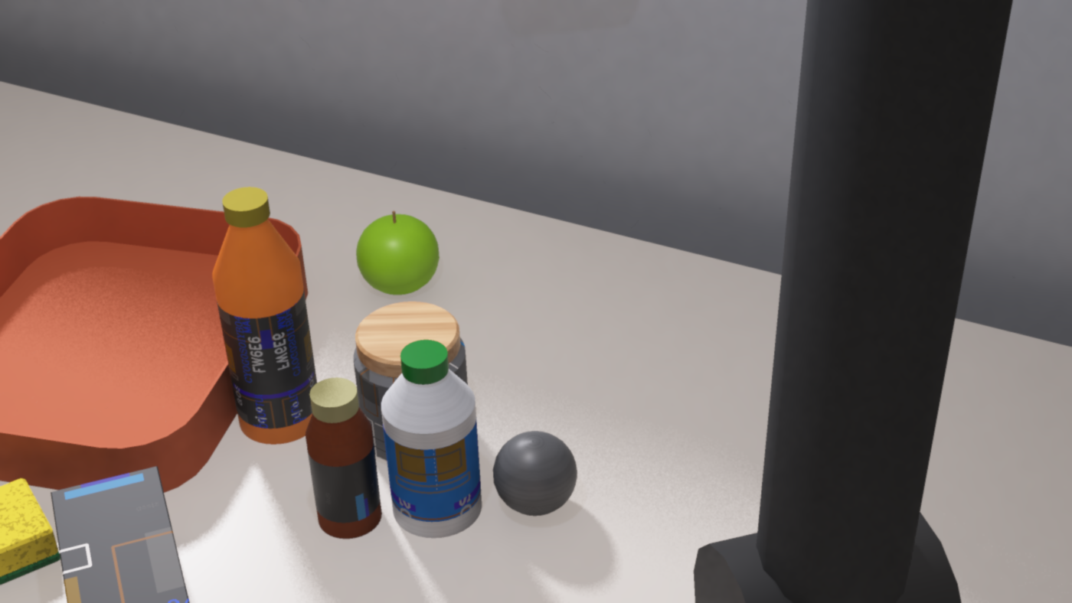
What distance is the bottle at pixel (263, 322) from the camera at in mm? Leave out the unit. 1057
What distance is the point at (576, 83) from the camera at in mm? Leave out the unit. 1345
What distance is the ball at pixel (534, 473) from the camera at in mm? Leave out the unit. 1018
What distance is the point at (13, 399) from the camera at in mm? Leave out the unit. 1166
